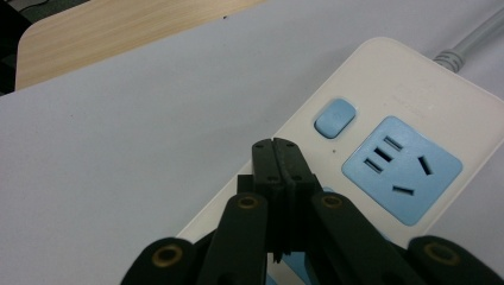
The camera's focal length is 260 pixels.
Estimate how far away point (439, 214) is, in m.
0.10
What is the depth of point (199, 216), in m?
0.11
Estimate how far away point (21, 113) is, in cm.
18.7
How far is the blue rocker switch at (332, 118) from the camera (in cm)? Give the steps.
Physical size ≈ 1.9 cm
Opposite edges: (319, 132), (349, 103)
Size in pixels = √((349 - 319)² + (132 - 103)²) = 42 px
Depth = focal length × physical size / size in pixels = 260 × 1.9 / 42 = 11.8 cm
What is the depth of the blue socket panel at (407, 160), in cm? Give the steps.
Physical size ≈ 3.3 cm
Opposite edges: (374, 200), (426, 139)
Size in pixels = √((426 - 374)² + (200 - 139)²) = 80 px
Depth = focal length × physical size / size in pixels = 260 × 3.3 / 80 = 10.7 cm
